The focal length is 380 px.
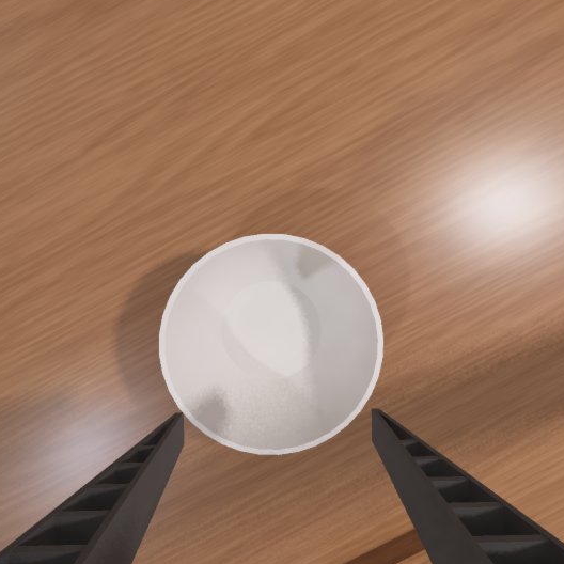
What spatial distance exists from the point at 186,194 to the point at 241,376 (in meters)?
0.12

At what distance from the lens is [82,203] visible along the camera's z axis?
0.803 ft

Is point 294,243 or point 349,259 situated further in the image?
point 349,259

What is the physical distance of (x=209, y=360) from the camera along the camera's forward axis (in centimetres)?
24.1

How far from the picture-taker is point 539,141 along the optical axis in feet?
0.83

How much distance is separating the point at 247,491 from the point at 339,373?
108 mm

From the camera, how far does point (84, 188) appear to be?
24.4 centimetres

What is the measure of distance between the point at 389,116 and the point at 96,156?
189mm

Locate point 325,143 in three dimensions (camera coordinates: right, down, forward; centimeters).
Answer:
(2.8, -8.9, 24.8)

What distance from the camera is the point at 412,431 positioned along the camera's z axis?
26.3 centimetres

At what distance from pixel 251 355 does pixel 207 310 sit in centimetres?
4.2

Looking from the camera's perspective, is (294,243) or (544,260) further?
(544,260)

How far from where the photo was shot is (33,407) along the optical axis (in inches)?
9.96

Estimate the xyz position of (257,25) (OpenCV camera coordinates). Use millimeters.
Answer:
(-15, -161, 241)

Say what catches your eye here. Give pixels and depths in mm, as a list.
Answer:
- bowl (270, 344): 251 mm

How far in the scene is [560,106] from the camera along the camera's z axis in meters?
0.25

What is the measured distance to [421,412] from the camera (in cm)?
26.2

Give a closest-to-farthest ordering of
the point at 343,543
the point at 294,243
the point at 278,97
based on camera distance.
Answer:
the point at 294,243 → the point at 278,97 → the point at 343,543
